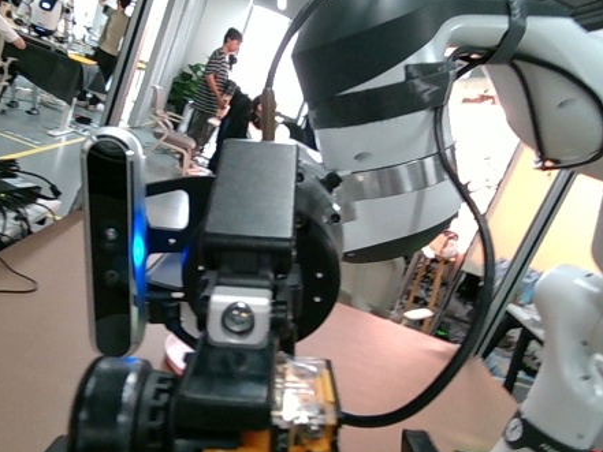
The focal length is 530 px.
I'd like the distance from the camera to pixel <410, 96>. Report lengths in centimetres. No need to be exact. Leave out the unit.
35

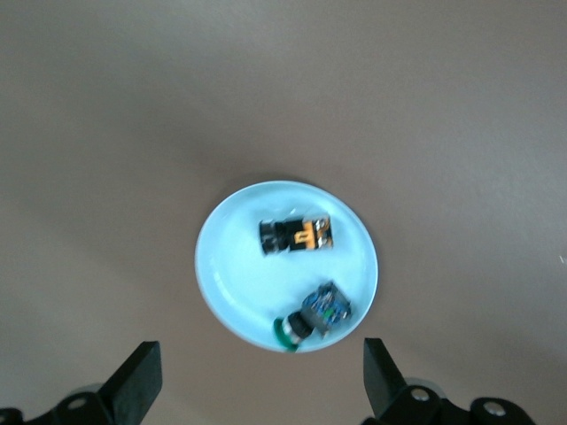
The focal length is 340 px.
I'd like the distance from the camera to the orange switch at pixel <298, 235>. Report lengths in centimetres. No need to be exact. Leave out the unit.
31

